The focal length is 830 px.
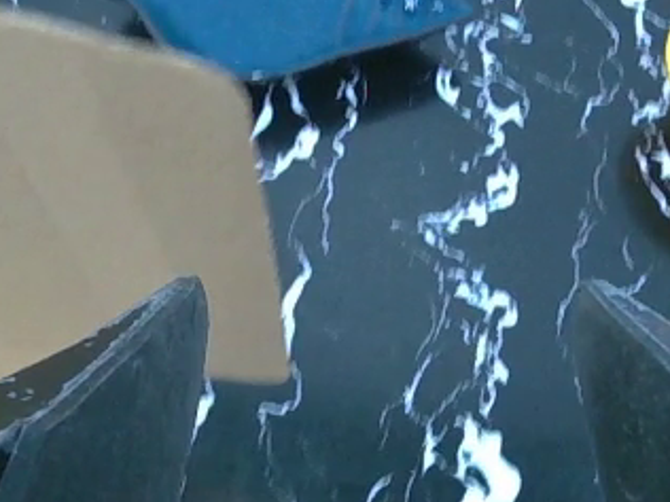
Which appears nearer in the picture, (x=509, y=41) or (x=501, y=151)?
(x=501, y=151)

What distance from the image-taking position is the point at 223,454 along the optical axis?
35.1 centimetres

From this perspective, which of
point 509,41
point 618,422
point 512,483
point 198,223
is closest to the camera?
point 618,422

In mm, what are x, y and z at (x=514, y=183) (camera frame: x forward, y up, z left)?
(426, 35, -93)

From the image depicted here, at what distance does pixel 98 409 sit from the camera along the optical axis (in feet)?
0.324

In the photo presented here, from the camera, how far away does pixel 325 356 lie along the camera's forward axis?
374 mm

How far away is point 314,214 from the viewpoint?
416 millimetres

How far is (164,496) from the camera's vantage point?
125mm

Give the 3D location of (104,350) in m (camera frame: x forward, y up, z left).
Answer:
(0.112, -0.013, 0.030)

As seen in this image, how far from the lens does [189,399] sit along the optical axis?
0.139m

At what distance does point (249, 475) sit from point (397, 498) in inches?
2.39

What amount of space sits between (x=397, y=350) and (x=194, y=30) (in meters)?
0.225

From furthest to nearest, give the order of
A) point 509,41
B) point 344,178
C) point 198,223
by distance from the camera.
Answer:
point 509,41, point 344,178, point 198,223

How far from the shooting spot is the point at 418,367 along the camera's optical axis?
370mm

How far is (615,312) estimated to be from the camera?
0.400ft

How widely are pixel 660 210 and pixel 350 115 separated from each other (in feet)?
0.561

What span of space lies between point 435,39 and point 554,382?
22.3 centimetres

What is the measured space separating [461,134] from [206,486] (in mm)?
221

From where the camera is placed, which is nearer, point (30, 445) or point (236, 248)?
point (30, 445)

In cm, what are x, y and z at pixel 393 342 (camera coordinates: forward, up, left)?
(37.8, -4.1, -2.7)

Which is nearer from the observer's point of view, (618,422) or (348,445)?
(618,422)

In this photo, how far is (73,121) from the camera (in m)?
0.183

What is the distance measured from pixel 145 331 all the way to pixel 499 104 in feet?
1.205
